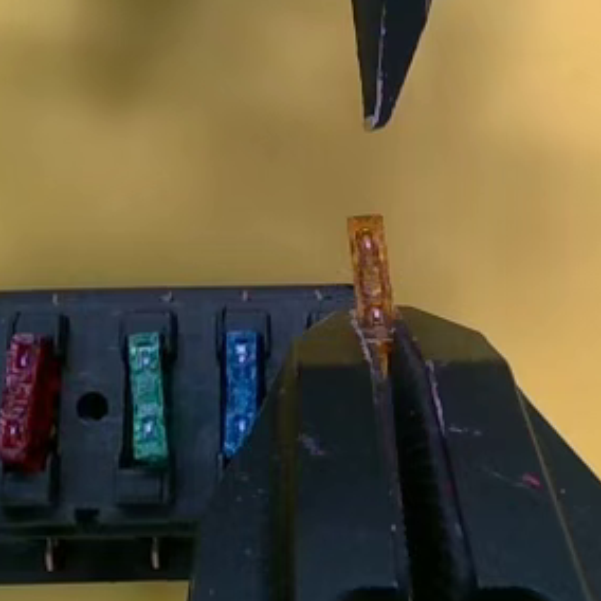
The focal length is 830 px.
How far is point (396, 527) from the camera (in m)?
0.062
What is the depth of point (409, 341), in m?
0.086
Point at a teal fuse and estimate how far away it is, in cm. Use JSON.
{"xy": [144, 343], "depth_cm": 12.5}
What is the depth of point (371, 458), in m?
0.068
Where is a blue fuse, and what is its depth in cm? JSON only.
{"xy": [240, 343], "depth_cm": 12.6}
